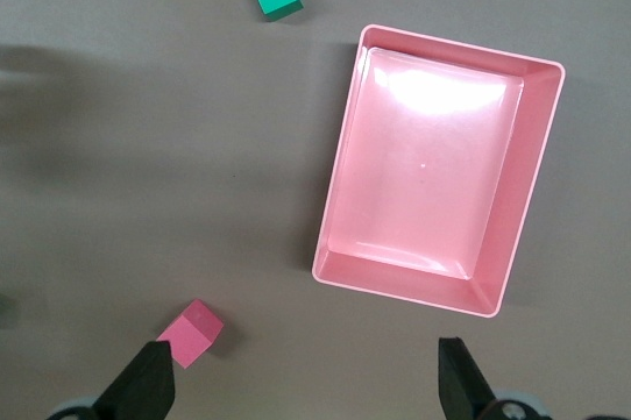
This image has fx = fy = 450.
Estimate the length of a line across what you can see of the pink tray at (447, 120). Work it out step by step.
Real span ≈ 32.5 cm
Opposite edges: (410, 301), (464, 45)
Apparent span = sqrt((464 - 410)^2 + (301 - 45)^2) = 262 px
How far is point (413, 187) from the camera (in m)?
0.65
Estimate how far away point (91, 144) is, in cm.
66.3
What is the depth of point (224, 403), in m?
0.72
